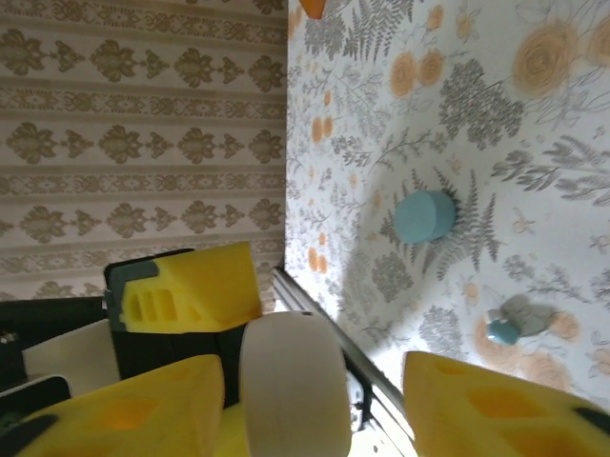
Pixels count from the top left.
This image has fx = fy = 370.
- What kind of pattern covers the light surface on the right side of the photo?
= Flowers and leaves
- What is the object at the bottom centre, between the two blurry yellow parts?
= A whitish, rounded object
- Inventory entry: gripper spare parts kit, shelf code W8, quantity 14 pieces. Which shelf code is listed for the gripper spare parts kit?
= The gripper spare parts kit is listed under shelf code W8.
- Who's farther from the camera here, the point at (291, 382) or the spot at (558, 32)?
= spot at (558, 32)
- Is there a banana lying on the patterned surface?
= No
